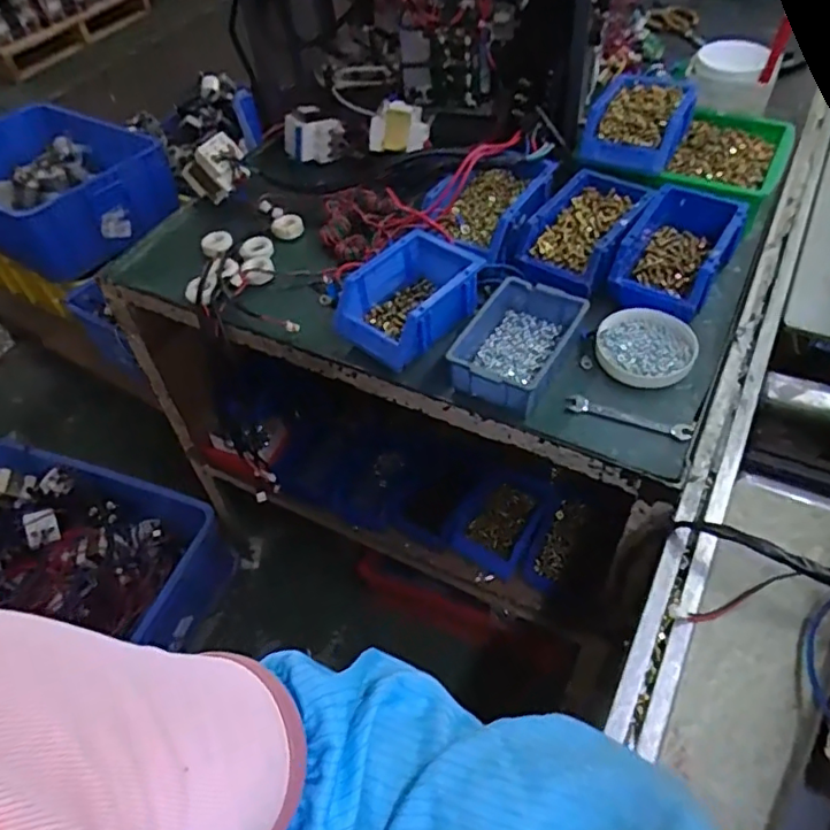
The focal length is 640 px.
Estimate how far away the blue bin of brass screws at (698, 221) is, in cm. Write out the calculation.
Edge pixels: (705, 193), (639, 307)
Actual span ≈ 15.4 cm
Apparent span = √((705 − 639)² + (307 − 193)²) = 132 px
Depth = focal length × actual span ÷ apparent span = 640 × 15.4 ÷ 132 = 74.7 cm
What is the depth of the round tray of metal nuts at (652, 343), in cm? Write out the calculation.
Edge pixels: (594, 348), (698, 348)
Actual span ≈ 11.3 cm
Apparent span = 698 − 594 = 104 px
Depth = focal length × actual span ÷ apparent span = 640 × 11.3 ÷ 104 = 69.5 cm
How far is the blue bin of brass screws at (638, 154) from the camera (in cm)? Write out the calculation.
Edge pixels: (649, 77), (622, 172)
Actual span ≈ 12.9 cm
Apparent span = √((649 − 622)² + (172 − 77)²) = 99 px
Depth = focal length × actual span ÷ apparent span = 640 × 12.9 ÷ 99 = 83.4 cm
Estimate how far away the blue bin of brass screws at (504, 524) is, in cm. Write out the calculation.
Edge pixels: (529, 476), (486, 573)
Actual span ≈ 16.6 cm
Apparent span = √((529 − 486)² + (573 − 476)²) = 106 px
Depth = focal length × actual span ÷ apparent span = 640 × 16.6 ÷ 106 = 100.2 cm
